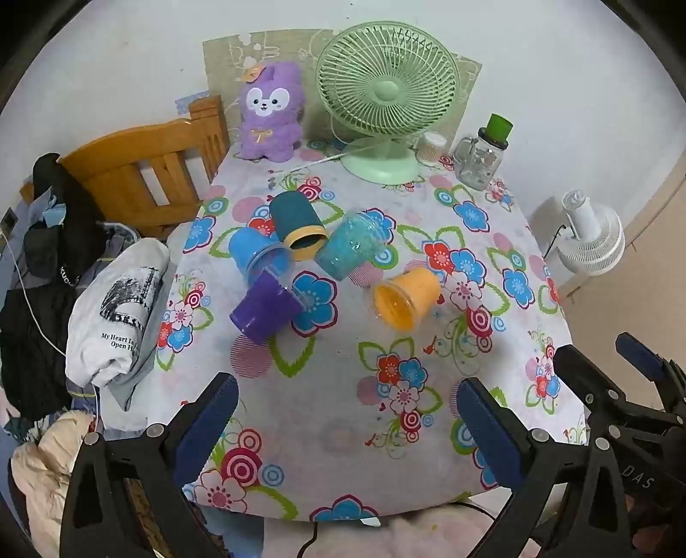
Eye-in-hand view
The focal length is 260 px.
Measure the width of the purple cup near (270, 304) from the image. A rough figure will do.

0.07 m

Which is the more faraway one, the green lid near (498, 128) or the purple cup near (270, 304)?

the green lid

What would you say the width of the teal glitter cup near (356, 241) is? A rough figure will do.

0.06 m

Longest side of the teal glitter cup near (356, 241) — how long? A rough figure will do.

0.10 m

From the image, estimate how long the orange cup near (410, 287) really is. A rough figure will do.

0.09 m

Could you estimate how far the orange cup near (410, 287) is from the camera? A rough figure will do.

0.31 m

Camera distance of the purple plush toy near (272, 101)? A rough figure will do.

0.39 m

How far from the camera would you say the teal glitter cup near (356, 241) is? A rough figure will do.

0.34 m

